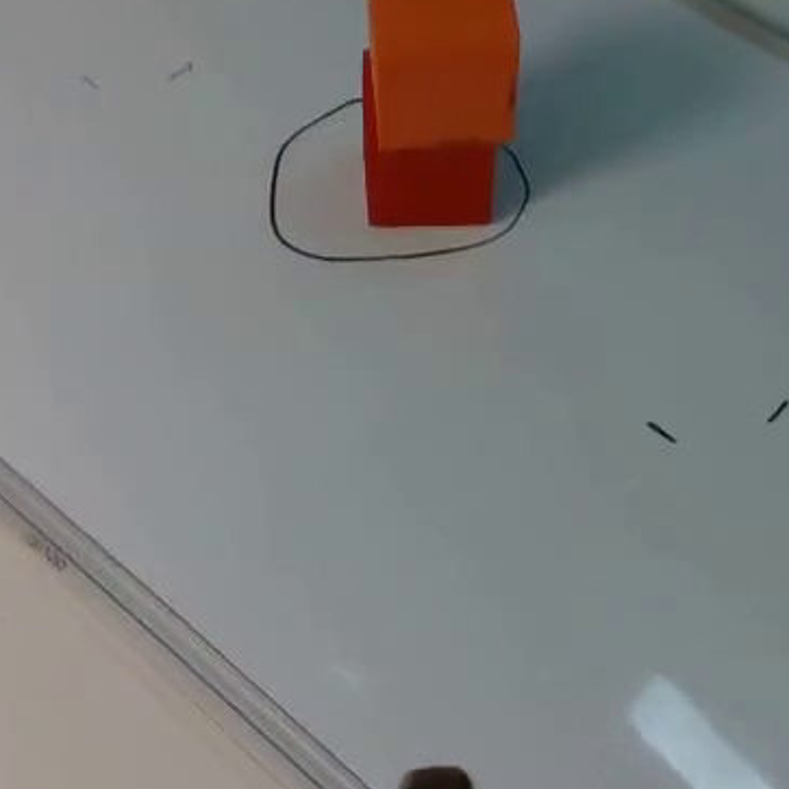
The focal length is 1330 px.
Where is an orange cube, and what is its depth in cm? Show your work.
Position in the image: (446, 33)
Edges: (370, 51), (517, 42)
Size in the image = √((517 − 370)² + (51 − 42)²) = 147 px
True size ≈ 5.1 cm
Distance from the camera = focal length × true size ÷ size in the image = 1330 × 5.1 ÷ 147 = 46.1 cm
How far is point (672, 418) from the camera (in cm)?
50.3
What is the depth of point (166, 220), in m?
0.549
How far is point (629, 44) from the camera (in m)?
0.605
